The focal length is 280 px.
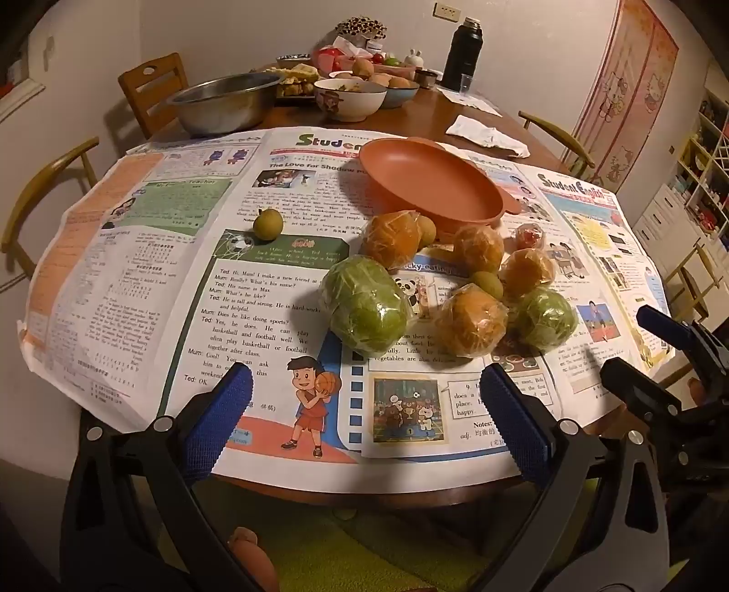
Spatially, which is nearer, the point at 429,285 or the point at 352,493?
the point at 352,493

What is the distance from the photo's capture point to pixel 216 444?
0.238 ft

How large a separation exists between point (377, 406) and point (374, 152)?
243mm

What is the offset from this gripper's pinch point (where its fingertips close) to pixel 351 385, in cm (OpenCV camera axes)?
(-0.6, 1.6, 1.4)

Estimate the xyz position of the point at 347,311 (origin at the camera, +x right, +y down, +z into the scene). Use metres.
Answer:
(-0.008, 0.010, 0.135)

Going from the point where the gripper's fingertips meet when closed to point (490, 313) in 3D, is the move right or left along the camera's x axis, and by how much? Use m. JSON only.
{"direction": "right", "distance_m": 0.072}

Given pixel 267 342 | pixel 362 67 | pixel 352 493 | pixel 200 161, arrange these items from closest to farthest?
pixel 352 493, pixel 267 342, pixel 200 161, pixel 362 67

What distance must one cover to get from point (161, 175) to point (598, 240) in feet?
1.902

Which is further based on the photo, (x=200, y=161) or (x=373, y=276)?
(x=200, y=161)

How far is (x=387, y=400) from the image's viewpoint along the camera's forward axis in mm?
142

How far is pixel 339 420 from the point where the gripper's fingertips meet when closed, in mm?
33

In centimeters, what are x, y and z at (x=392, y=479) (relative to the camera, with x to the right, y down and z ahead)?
(1.4, 9.1, 11.3)

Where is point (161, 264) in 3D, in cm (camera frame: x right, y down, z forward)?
(-15.8, -2.1, 17.6)

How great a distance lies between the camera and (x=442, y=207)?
251 mm

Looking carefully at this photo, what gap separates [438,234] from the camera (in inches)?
8.63

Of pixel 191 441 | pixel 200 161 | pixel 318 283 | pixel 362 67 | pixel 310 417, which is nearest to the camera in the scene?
pixel 191 441

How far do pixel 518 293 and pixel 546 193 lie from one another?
260mm

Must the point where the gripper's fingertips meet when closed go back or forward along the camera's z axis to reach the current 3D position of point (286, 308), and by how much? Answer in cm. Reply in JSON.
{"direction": "forward", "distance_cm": 3.9}

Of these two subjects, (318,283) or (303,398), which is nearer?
(303,398)

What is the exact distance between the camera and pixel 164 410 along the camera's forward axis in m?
0.117

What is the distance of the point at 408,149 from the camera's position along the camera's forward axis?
0.287 m

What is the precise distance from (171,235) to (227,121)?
0.208 m

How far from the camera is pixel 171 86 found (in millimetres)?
710

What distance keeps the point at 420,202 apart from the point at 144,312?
0.248 m

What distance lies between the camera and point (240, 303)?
6.59 inches

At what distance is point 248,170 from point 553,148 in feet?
6.019

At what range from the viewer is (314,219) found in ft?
0.728
